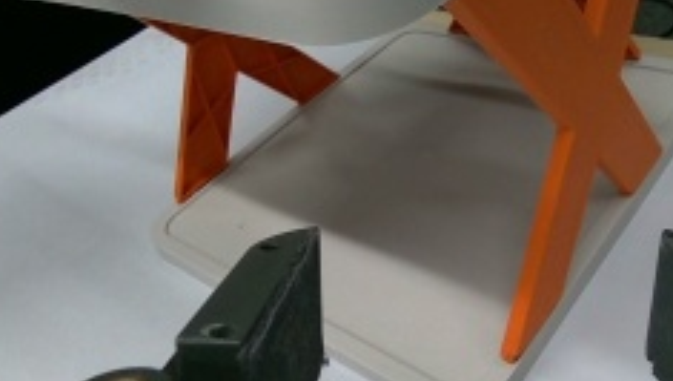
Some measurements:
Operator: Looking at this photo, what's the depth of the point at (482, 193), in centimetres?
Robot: 32.2 centimetres
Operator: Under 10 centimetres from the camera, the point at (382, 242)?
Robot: no
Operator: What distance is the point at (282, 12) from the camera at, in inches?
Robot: 5.6 inches
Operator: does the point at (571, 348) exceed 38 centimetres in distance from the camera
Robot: no
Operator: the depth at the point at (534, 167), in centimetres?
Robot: 32.5 centimetres
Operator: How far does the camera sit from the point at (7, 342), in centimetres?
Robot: 36.6 centimetres
